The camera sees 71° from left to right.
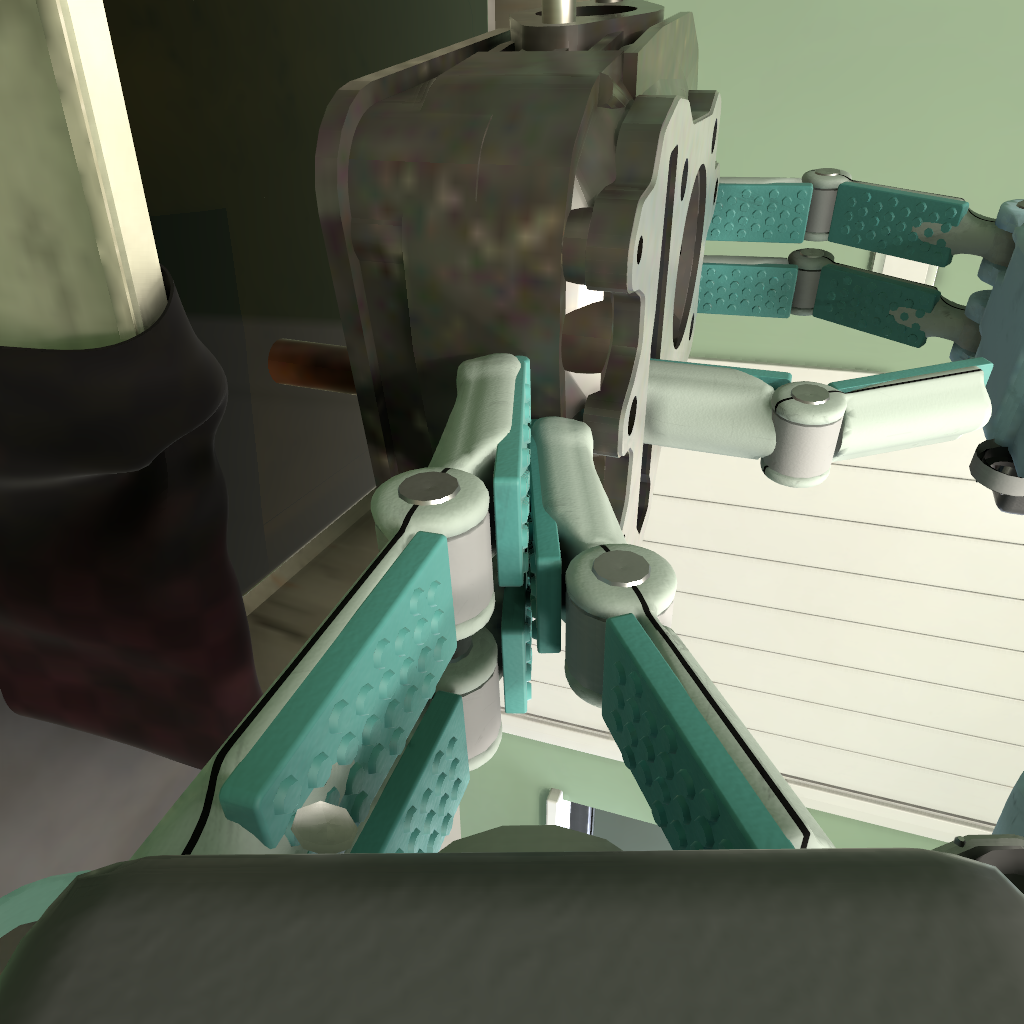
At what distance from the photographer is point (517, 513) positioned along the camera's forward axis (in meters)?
0.096

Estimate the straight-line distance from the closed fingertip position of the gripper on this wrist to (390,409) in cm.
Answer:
4.4

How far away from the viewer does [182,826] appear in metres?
0.056

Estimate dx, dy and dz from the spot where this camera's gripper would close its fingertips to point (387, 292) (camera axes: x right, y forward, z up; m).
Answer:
(-0.027, 0.008, 0.040)

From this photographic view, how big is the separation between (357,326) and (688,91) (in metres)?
0.117

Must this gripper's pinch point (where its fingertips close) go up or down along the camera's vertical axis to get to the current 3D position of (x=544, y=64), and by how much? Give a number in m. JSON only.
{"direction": "up", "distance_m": 0.080}

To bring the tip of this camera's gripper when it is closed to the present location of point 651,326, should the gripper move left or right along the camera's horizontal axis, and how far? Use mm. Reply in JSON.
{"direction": "right", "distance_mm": 26}

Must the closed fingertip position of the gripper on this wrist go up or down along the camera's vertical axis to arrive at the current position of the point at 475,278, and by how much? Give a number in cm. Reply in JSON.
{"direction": "up", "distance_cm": 3.9}

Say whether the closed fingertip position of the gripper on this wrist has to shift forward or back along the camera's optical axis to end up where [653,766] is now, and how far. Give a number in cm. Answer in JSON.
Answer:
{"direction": "back", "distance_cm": 5.0}

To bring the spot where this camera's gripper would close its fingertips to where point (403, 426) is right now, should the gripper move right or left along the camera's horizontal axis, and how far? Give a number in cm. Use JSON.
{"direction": "left", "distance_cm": 2.7}

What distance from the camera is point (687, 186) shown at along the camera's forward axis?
16.4cm

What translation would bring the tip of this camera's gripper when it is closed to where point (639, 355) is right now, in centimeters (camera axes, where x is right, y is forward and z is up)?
(2.3, 1.1, 2.9)

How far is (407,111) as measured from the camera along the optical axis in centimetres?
12.9

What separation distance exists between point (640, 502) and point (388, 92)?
118mm

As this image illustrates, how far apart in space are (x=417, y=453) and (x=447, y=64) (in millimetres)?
85

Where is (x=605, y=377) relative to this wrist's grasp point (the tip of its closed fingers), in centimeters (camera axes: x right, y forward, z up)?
(1.6, 1.1, 2.4)

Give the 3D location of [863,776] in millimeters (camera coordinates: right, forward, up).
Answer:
(688, 1407, -518)

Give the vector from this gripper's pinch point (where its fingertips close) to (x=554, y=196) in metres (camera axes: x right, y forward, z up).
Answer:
(0.004, -0.013, 0.050)

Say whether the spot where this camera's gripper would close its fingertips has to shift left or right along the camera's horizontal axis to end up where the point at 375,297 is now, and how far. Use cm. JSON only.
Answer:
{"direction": "left", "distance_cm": 3.0}

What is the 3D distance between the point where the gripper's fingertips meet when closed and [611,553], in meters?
0.037
